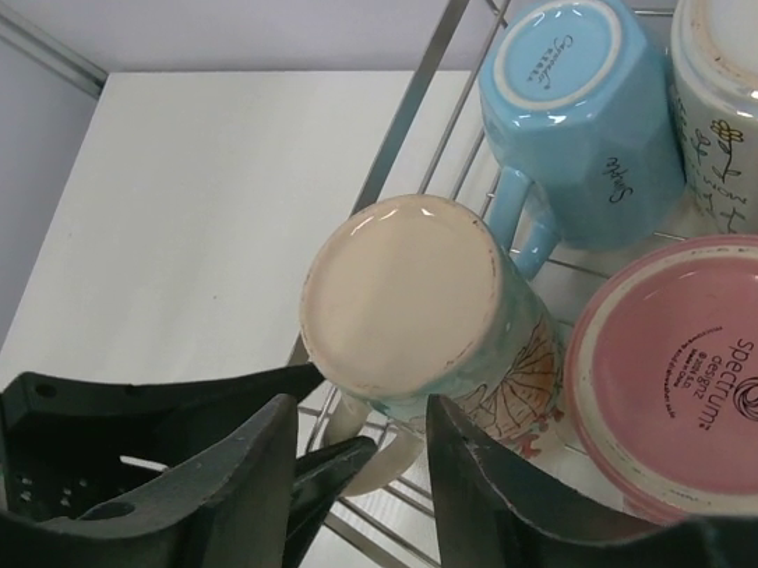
- Camera's view: is leftward or rightward the way to push the light blue cup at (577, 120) so it ends up touching the white mug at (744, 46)? Return JSON.
- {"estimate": "rightward"}
- If something were placed exactly halfway between the white mug and the light blue cup, would it appear to the left of the white mug? Return JSON.
- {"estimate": "yes"}
